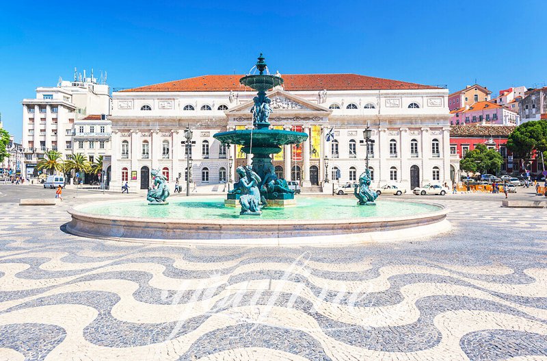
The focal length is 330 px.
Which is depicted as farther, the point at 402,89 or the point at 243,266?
the point at 402,89

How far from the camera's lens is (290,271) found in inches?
199

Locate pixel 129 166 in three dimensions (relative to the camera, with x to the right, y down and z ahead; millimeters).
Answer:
(-19699, -1872, 45656)

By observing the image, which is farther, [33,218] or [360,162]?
[360,162]

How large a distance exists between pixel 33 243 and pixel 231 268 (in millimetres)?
5137

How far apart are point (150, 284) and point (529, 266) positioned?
592 cm

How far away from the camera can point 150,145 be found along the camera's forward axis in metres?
45.7

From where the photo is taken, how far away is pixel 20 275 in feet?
16.2

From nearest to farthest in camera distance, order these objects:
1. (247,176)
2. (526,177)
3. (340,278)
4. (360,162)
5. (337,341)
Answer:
(337,341)
(340,278)
(247,176)
(360,162)
(526,177)

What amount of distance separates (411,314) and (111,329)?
304 cm

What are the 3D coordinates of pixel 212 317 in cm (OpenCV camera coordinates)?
(-63, 141, 344)

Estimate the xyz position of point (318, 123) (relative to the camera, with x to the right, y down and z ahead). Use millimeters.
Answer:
(5844, -7406, 43531)

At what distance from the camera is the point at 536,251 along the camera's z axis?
6.68 meters

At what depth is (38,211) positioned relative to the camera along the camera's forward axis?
609 inches

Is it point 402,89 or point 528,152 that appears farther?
point 528,152

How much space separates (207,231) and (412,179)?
43.5 meters

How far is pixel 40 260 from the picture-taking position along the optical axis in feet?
19.1

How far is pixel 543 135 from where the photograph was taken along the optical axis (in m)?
54.2

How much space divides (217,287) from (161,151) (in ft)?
146

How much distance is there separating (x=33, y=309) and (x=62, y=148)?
79417 mm

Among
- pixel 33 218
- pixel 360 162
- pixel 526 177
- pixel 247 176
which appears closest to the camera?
pixel 247 176

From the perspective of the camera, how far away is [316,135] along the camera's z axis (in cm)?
4372

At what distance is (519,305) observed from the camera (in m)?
3.79
